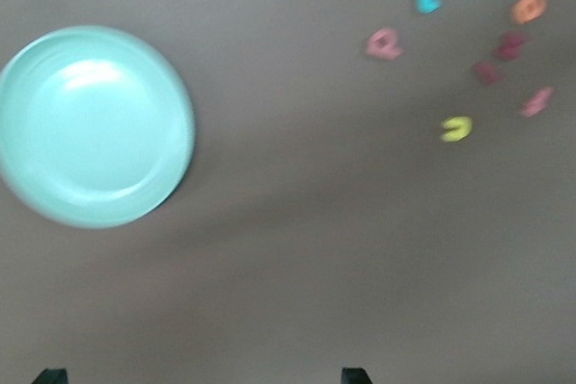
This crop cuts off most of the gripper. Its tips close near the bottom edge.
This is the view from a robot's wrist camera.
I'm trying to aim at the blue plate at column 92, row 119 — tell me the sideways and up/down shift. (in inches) left: 5, up: 5
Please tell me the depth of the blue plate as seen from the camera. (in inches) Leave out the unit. 19
